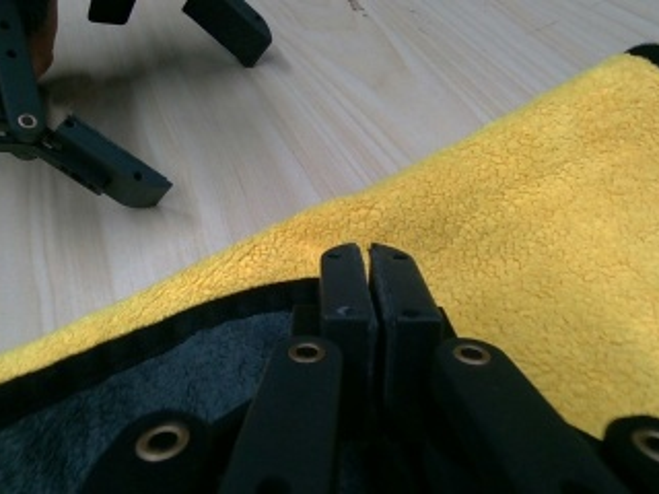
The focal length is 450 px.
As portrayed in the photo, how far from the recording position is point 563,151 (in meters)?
0.149

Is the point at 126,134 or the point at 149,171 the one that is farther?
the point at 126,134

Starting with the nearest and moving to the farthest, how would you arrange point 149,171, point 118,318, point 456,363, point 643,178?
point 456,363 < point 118,318 < point 643,178 < point 149,171

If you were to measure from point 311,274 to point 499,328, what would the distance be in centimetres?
5.6

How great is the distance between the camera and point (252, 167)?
0.187 meters

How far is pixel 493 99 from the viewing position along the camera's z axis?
0.194 meters

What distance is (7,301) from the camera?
162 mm

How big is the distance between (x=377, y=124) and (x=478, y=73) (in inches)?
2.19

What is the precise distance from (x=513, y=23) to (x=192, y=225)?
0.604 ft

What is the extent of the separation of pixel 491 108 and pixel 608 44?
0.230 ft

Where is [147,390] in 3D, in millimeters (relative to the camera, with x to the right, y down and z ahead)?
(-39, 31, 95)

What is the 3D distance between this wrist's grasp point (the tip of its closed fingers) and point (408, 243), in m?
0.036

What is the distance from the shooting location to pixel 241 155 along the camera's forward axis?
191 mm

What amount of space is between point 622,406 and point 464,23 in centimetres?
19.3

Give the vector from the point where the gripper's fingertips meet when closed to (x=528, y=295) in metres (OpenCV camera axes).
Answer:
(0.052, 0.008, 0.020)

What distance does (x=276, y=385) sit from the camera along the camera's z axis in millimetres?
62

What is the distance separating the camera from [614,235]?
140 millimetres

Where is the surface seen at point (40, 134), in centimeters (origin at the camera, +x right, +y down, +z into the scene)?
(-10.4, -4.0, 15.7)

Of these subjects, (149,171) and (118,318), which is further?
(149,171)

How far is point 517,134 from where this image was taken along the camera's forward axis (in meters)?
0.152

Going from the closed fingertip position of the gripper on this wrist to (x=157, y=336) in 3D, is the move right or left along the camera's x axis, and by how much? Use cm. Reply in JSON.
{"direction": "left", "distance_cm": 4.8}

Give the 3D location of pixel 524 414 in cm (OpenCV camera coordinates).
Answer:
(2.4, 2.1, 5.7)

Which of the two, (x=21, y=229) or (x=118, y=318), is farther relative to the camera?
(x=21, y=229)

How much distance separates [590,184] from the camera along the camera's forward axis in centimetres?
14.6

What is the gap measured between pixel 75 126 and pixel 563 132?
0.566 feet

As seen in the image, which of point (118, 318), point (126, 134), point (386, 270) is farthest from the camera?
point (126, 134)

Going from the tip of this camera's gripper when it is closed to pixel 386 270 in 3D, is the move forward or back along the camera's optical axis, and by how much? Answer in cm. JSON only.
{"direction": "back", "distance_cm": 2.2}
